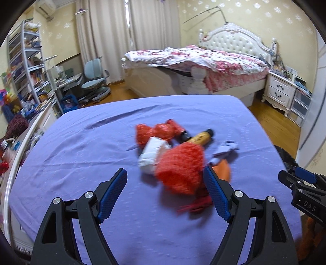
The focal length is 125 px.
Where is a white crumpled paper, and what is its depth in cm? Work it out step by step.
Location: (152, 156)
Opposite edges: (141, 172), (162, 139)
Size in pixels = √((162 − 141)² + (172 − 139)²) = 39 px
Physical size ≈ 6.3 cm
Distance from the camera = focal length × physical size / size in pixels = 125 × 6.3 / 39 = 20.2 cm
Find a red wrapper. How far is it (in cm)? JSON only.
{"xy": [159, 130], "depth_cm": 23.9}
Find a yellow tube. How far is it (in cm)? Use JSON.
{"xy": [200, 137], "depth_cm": 22.5}
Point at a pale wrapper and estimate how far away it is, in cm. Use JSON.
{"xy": [226, 150], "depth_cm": 19.7}
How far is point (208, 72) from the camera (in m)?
0.664
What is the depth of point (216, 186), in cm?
8.3
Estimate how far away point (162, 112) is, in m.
0.343
